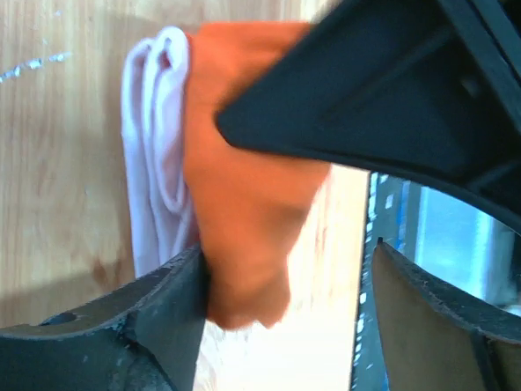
What depth would a depth sensor at the camera report for the orange fabric seen at 253,189? Tell me briefly.
0.124 meters from the camera.
What is the lateral distance, with direction, from the gripper tips to the orange fabric seen at 253,189? Tell me briefly.
About 0.012 meters to the left, I think.
